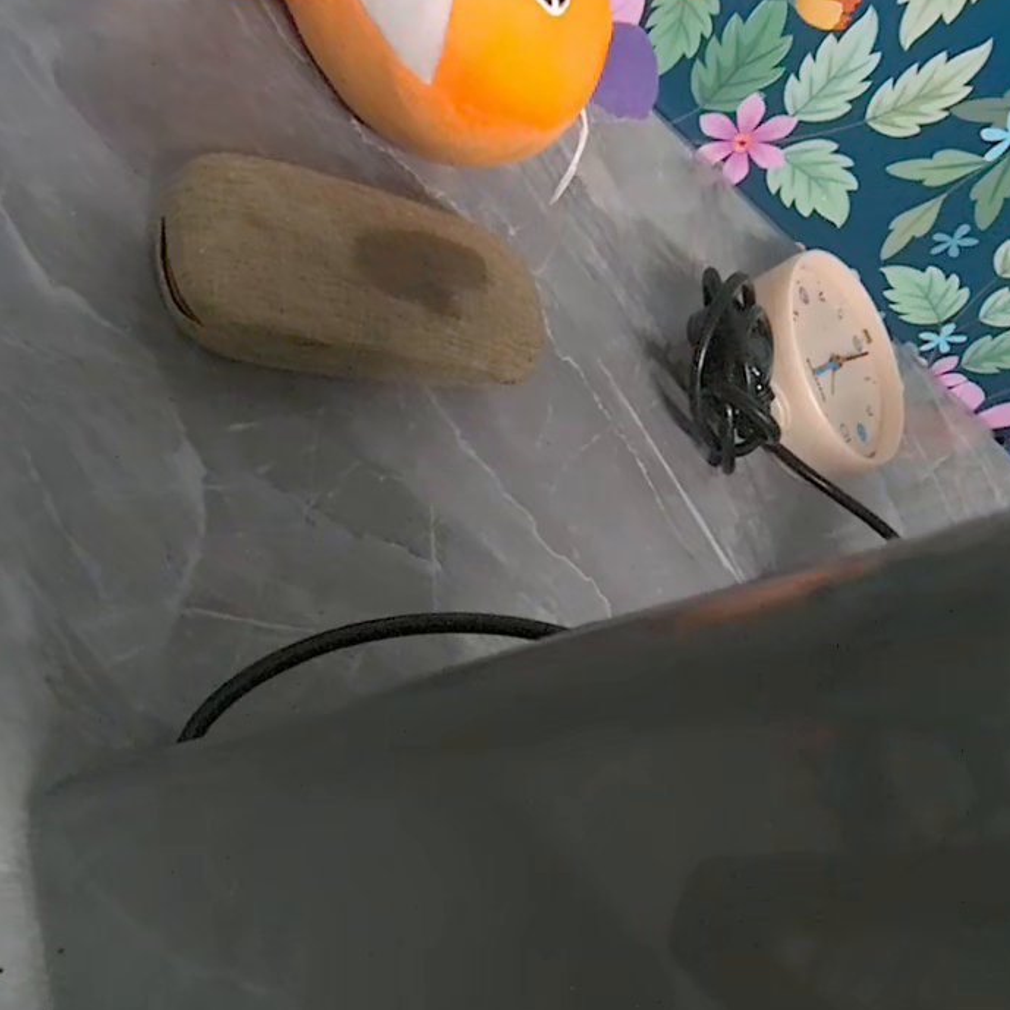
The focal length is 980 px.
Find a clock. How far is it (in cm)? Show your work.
Location: (833, 351)
Edge pixels: (814, 251), (850, 474)
Apparent size = √((850 − 814)² + (474 − 251)²) = 226 px
Real size ≈ 13.1 cm
Depth = focal length × real size ÷ apparent size = 980 × 13.1 ÷ 226 = 56.8 cm
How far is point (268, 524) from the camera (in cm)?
33.3
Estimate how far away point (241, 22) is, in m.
0.37
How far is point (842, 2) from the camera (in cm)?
53.1
